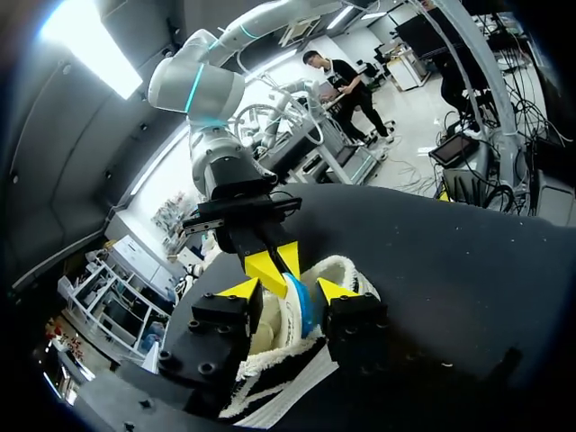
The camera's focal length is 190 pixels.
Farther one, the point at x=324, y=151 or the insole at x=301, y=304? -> The point at x=324, y=151
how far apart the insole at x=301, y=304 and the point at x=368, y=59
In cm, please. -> Approx. 695.8 centimeters
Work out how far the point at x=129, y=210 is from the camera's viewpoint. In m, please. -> Approx. 3.720 meters
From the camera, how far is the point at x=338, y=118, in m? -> Approx. 2.093 meters
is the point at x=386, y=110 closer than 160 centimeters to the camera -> No
